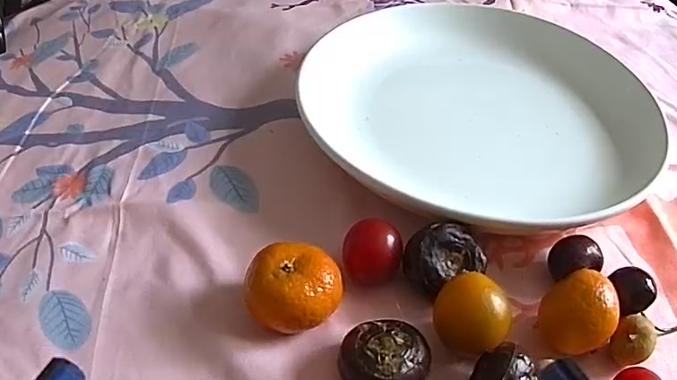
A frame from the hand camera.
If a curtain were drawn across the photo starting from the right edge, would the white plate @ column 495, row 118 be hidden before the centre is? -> Yes.
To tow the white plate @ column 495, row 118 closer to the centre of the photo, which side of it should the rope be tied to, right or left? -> Left.
